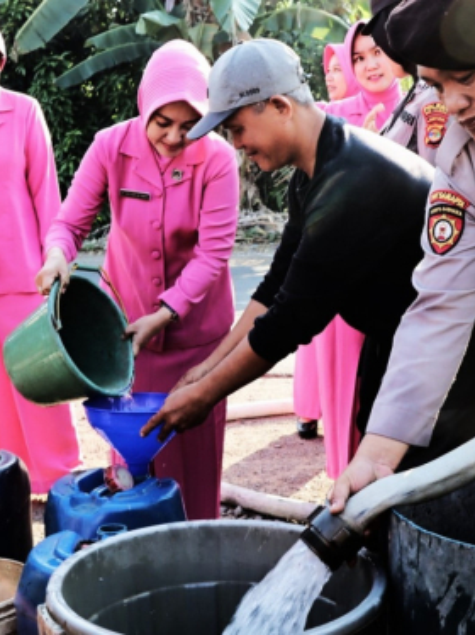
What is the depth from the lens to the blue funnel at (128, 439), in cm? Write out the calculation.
Opposite edges: (83, 403), (172, 437)
Physical span across the view ~ 27.2 cm
Apparent span = sqrt((172 - 83)**2 + (437 - 403)**2) = 95 px
Focal length ~ 960 px
Depth = focal length * physical span / apparent span = 960 * 27.2 / 95 = 274.9 cm
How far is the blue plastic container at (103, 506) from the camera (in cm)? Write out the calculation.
Opposite edges: (43, 513), (179, 485)
Physical span across the view ~ 38.2 cm
Apparent span = sqrt((179 - 43)**2 + (513 - 485)**2) = 139 px
Depth = focal length * physical span / apparent span = 960 * 38.2 / 139 = 263.8 cm
